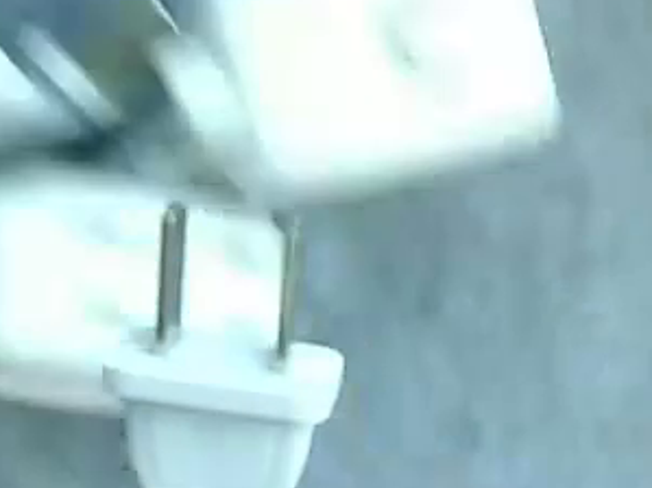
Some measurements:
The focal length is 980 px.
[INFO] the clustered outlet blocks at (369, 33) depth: 14.3 cm
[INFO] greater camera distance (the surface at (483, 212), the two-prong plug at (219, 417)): The surface at (483, 212)
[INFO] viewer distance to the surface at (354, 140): 14.3 cm
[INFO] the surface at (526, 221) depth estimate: 18.1 cm
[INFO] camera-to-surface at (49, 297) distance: 13.6 cm
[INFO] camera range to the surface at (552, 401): 18.4 cm
